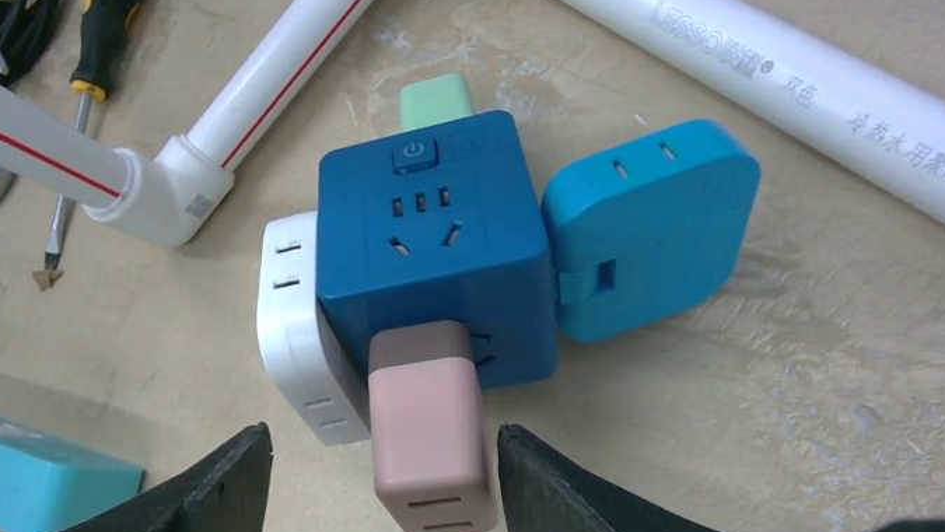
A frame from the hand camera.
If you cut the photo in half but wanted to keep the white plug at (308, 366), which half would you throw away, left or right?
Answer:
right
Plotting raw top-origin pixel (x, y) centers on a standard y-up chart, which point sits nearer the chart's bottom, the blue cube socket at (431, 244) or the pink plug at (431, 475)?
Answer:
the blue cube socket
